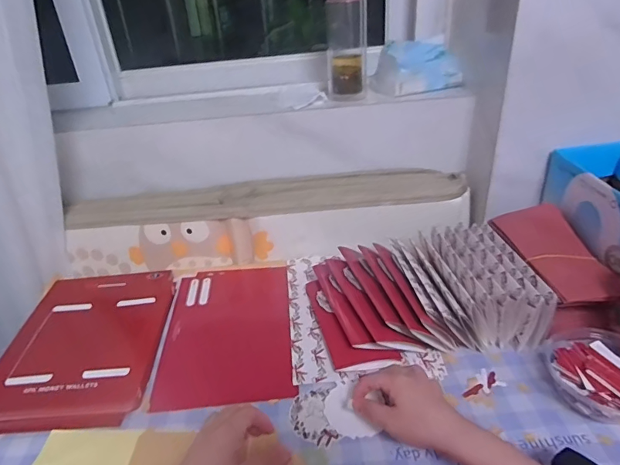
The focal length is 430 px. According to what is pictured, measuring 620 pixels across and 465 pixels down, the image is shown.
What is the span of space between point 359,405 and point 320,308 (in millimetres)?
167

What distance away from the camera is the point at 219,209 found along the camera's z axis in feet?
2.29

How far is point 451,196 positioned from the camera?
26.87 inches

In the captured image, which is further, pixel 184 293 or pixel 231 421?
pixel 184 293

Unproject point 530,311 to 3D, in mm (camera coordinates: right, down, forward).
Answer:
(257, 92, 516)

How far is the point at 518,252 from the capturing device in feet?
1.88

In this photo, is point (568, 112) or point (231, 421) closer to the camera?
point (231, 421)

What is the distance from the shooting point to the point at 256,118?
0.74 m

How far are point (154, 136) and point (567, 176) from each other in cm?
65.7

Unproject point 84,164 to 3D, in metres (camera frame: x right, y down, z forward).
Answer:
(-0.381, -0.114, 0.716)

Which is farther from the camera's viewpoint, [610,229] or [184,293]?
[184,293]

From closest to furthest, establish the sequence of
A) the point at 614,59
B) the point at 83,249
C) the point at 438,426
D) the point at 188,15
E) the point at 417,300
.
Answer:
1. the point at 438,426
2. the point at 417,300
3. the point at 614,59
4. the point at 83,249
5. the point at 188,15

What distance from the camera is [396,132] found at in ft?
2.54

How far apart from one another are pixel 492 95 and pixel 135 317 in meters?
0.63

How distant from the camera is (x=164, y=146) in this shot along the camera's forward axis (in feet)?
2.47

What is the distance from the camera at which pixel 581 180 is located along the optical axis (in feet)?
2.00

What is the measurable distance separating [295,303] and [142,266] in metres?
0.28

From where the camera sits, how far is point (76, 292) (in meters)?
0.66

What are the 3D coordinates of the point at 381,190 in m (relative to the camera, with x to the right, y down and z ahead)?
(0.115, -0.068, 0.701)

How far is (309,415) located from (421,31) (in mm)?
690

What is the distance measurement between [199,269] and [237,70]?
427mm

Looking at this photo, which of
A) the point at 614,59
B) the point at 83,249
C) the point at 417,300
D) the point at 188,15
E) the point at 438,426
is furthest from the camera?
the point at 188,15

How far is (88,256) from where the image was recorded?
0.72 metres
